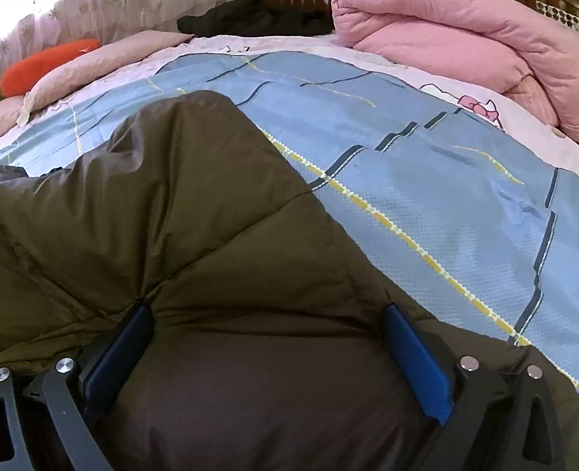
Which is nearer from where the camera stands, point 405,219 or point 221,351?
point 221,351

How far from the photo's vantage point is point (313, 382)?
0.083 m

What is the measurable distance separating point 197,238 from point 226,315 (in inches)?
1.18

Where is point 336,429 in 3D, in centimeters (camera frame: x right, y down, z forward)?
(1.6, 6.2, 7.1)

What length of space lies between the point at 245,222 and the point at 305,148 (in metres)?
0.136

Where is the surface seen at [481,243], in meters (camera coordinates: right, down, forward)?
(0.122, 0.006, 0.143)

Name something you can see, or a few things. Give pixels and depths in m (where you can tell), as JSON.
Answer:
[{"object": "folded pink quilt", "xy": [473, 45]}, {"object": "bed", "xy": [429, 187], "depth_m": 0.176}, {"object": "dark garment", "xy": [255, 18], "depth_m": 0.707}]

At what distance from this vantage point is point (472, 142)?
23.0cm

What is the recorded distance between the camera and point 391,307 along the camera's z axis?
97 mm

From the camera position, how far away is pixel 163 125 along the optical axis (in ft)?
0.304

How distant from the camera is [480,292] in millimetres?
125

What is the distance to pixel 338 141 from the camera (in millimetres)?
217

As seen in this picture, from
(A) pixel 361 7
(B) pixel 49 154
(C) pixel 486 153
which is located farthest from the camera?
(A) pixel 361 7

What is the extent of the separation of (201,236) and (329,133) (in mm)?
174

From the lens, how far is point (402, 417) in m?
0.071

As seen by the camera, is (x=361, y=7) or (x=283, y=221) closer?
(x=283, y=221)

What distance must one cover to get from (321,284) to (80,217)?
9.2 cm

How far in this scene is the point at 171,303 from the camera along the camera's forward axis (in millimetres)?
91
